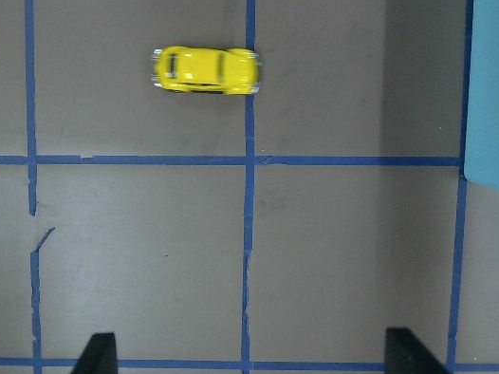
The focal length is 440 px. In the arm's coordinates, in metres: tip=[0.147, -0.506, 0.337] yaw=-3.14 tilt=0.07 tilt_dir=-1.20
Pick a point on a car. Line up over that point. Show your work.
Car: at (206, 70)
Going straight down, the gripper lands at: (234, 222)
Gap right in the picture ≈ -0.029 m
Gap up in the picture ≈ 0.165 m
Picture right, in the arm's axes = (cos(yaw), sin(yaw)) = (cos(-3.14), sin(-3.14)) = (-1.000, -0.002)
Picture up, in the arm's axes = (-sin(yaw), cos(yaw)) = (0.002, -1.000)
Move = gap right × picture right + gap up × picture up = -0.029 × (-1.000, -0.002) + 0.165 × (0.002, -1.000) = (0.029, -0.165) m
Target = tip + move = (0.147, -0.506) + (0.029, -0.165) = (0.176, -0.671) m
Length of the move = √(0.029² + (-0.165)²) = 0.168 m
Lined up to begin with (within 0.02 m)? 0.168 ≥ 0.02, so no
